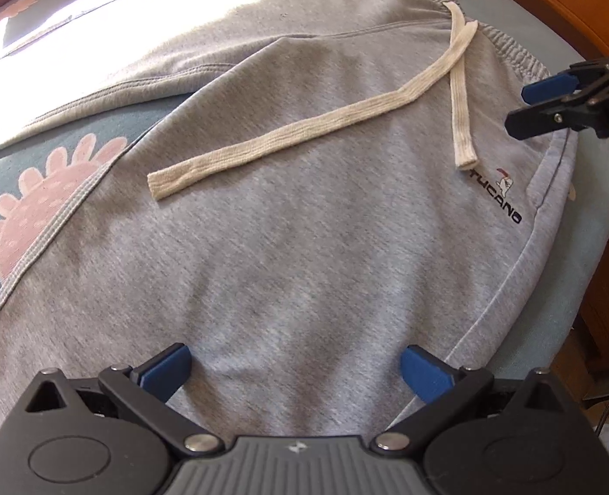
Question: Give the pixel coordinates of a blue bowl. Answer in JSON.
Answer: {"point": null}

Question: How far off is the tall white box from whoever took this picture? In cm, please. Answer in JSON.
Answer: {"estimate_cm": null}

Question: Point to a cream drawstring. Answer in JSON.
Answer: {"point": [300, 133]}

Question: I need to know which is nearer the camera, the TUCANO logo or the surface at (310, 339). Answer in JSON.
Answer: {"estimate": "surface at (310, 339)"}

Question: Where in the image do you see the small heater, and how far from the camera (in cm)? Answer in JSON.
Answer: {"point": null, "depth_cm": null}

